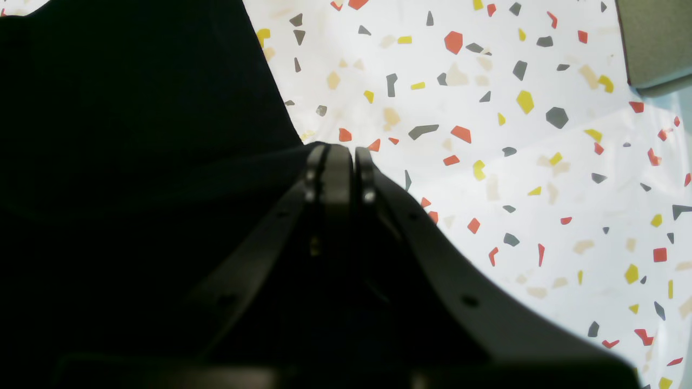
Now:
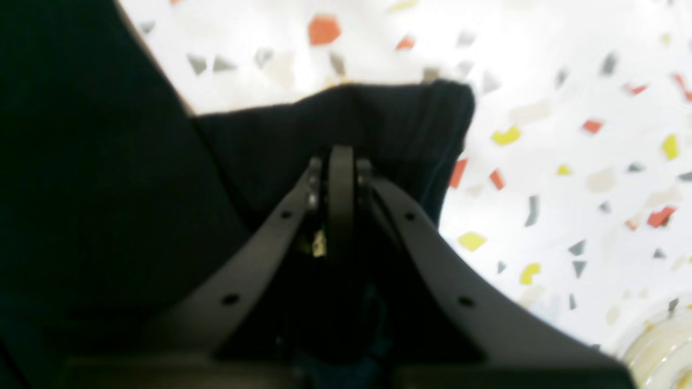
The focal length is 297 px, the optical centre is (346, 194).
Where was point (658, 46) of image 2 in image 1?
[619, 317]
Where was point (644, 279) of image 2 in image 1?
out of view
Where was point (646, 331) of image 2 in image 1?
out of view
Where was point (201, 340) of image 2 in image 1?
on the gripper
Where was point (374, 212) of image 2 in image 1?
on the gripper
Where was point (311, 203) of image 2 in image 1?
on the gripper
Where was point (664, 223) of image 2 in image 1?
out of view
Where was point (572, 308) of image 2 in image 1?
out of view
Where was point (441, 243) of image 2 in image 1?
on the gripper
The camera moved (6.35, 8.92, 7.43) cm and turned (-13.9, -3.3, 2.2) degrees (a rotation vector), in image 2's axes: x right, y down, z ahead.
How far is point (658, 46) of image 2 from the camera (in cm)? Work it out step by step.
In image 1: (619, 317)
Lens distortion: too large to triangulate
Depth ≈ 12.2 cm
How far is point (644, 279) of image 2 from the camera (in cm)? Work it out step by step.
In image 1: out of view, so can't triangulate
Depth ≈ 14.4 cm
